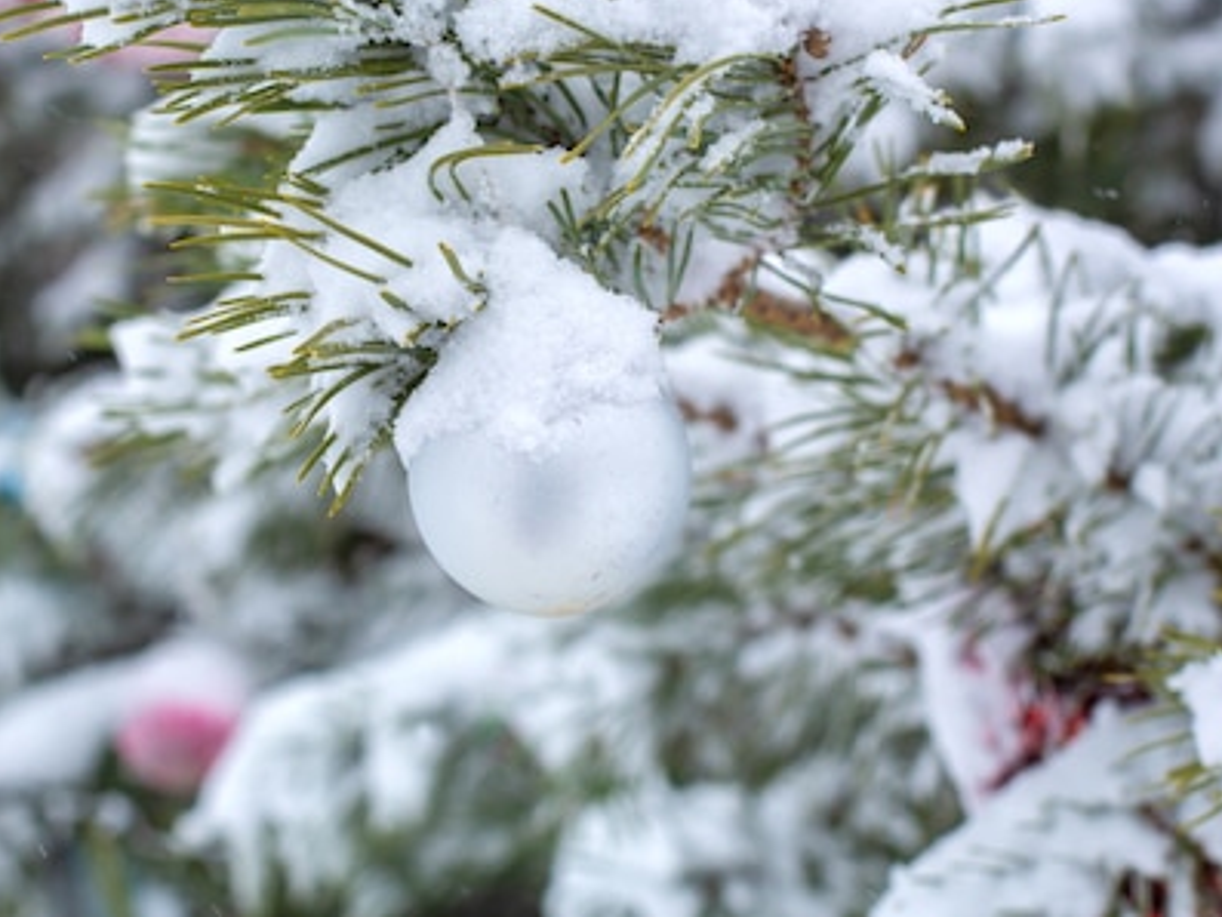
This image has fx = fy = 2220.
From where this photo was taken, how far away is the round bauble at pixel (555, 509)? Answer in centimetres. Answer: About 47.3 centimetres
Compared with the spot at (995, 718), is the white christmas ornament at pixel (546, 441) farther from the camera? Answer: No
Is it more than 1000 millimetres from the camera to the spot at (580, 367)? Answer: No
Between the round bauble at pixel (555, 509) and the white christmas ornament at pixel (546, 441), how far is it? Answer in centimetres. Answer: About 1.5 centimetres
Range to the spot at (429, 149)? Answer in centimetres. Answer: About 48.6 centimetres
